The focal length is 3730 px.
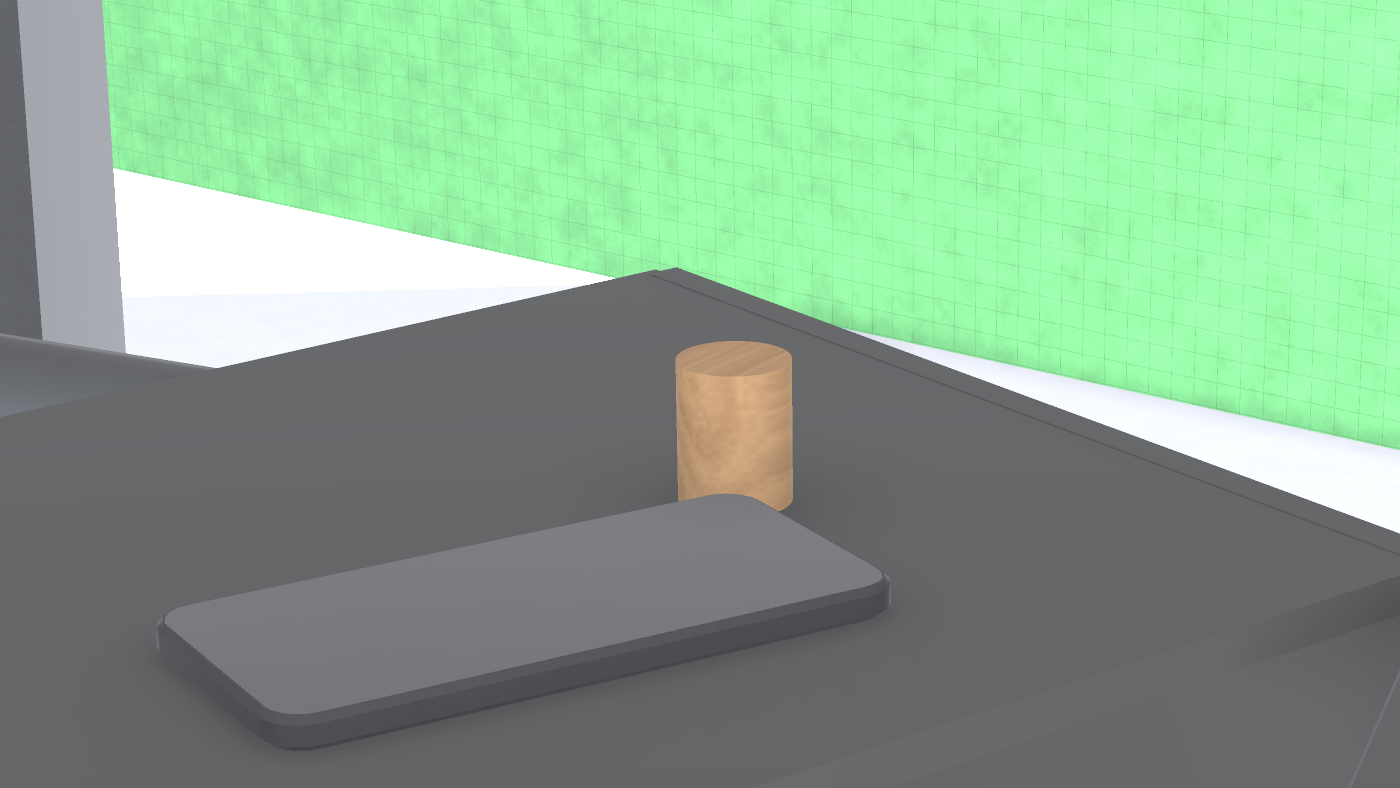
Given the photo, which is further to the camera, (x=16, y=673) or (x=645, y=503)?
(x=645, y=503)

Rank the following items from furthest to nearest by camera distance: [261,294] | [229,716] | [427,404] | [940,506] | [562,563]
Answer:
[261,294], [427,404], [940,506], [562,563], [229,716]

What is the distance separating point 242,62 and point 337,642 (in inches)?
217.98

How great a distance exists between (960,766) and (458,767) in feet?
0.96

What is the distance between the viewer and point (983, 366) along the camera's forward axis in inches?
213.29

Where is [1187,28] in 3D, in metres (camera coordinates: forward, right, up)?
(5.083, 0.665, 0.498)

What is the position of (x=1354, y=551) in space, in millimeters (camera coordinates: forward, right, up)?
(891, 156, -38)

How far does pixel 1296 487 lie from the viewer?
490.9cm

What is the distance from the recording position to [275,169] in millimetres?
6300

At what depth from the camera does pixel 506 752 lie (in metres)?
0.79

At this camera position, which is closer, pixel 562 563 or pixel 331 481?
pixel 562 563

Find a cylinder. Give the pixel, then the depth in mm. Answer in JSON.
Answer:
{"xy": [735, 422], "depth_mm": 911}

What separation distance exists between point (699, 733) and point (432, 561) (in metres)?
0.10

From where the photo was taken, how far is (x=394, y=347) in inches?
41.56

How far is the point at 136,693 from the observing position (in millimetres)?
820

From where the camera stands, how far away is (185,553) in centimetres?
90.2

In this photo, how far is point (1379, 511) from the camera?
4.82m

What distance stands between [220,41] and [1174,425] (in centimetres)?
197.1
